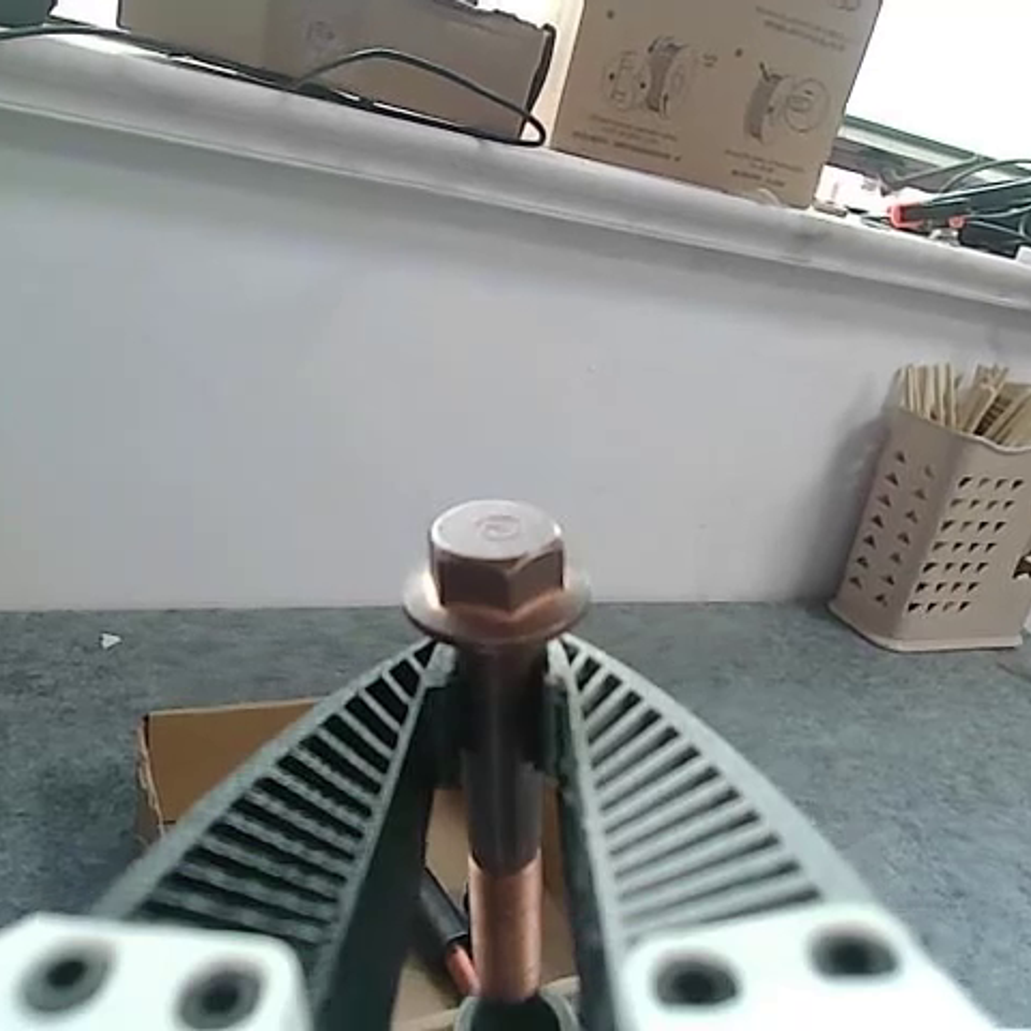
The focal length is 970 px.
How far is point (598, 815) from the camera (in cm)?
9.6
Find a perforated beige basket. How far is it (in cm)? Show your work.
Pixel: (963, 527)
Opposite edges: (928, 649), (994, 445)
Apparent size = √((994 − 928)² + (649 − 445)²) = 214 px
Physical size ≈ 15.3 cm
Depth = focal length × physical size / apparent size = 970 × 15.3 / 214 = 69.4 cm
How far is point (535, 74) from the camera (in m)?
0.46
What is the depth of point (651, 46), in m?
0.51
